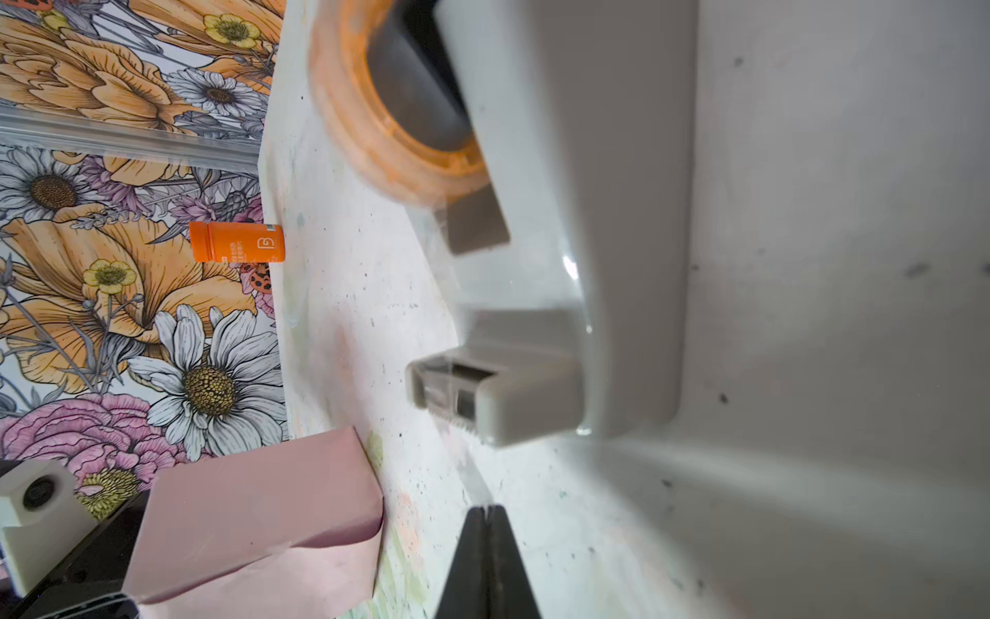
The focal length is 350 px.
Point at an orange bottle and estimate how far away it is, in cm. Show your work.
Location: (225, 241)
Edge pixels: (236, 262), (237, 223)
Size in the image = sqrt((237 - 236)**2 + (262 - 223)**2) = 39 px
Physical size ~ 5.2 cm
Depth = focal length * physical size / size in the image = 350 * 5.2 / 39 = 46.7 cm
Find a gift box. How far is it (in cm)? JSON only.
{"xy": [259, 538], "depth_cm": 21.4}
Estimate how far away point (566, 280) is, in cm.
5.8
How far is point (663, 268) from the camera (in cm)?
6.5
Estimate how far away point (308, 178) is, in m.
0.347
